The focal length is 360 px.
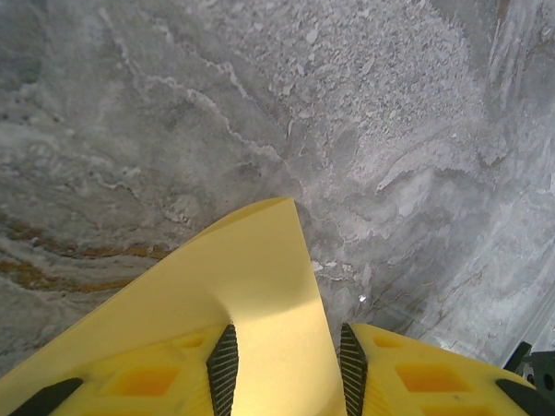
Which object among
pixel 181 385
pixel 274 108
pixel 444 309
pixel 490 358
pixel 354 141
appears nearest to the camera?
pixel 181 385

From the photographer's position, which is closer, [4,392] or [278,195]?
[4,392]

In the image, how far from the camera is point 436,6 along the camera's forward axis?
11.1 cm

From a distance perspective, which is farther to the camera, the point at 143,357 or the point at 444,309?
the point at 444,309

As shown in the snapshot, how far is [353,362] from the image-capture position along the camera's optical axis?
0.08 meters

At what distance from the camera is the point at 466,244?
0.641 feet

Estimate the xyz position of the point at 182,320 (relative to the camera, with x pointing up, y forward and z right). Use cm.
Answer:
(-2.5, 8.1, -2.1)

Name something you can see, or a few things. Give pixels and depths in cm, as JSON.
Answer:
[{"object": "sheet", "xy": [250, 290], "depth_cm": 9.3}]

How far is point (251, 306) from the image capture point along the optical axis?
95 mm

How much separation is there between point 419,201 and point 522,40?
95mm

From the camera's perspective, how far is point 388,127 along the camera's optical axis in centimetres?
11.3

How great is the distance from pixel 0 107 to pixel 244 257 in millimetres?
55

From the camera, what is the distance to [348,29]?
89 mm

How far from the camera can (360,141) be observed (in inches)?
4.16

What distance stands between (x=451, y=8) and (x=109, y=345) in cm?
13.7

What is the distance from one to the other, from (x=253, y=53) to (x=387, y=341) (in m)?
0.07

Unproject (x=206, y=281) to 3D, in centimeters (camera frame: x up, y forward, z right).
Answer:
(-1.7, 8.2, -1.6)

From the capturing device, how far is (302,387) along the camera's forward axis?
0.406 feet
